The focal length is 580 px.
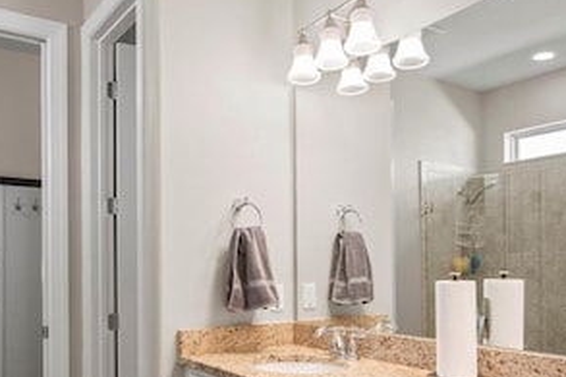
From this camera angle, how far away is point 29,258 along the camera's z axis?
402 cm

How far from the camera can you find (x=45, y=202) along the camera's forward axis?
2976 mm

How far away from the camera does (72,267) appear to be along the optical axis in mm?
2975

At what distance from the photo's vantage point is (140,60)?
96.3 inches

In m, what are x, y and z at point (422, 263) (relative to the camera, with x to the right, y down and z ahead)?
(0.50, 0.28, 2.04)

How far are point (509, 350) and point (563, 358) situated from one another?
7.1 inches

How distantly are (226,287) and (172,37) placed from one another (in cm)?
101

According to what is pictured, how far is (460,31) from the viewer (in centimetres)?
199

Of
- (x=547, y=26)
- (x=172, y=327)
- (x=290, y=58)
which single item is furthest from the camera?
(x=290, y=58)

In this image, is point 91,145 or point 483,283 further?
point 91,145

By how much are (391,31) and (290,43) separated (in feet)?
1.96

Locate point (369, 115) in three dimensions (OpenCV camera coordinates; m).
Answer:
(0.36, -0.29, 2.42)

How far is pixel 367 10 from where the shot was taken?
7.39 feet

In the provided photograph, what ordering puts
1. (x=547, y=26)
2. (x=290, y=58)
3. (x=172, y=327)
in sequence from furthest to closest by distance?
(x=290, y=58), (x=172, y=327), (x=547, y=26)

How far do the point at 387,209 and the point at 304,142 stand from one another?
0.55 metres

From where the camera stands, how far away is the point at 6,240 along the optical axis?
3963 millimetres

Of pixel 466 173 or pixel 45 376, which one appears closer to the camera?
pixel 466 173

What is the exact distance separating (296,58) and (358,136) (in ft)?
1.34

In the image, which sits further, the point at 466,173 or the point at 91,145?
the point at 91,145

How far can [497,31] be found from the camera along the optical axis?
6.15 ft

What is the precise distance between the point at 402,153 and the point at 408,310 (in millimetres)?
585

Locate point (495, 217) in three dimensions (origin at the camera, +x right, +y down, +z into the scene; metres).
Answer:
(0.67, 0.10, 1.81)

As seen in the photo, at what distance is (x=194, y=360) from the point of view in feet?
7.03
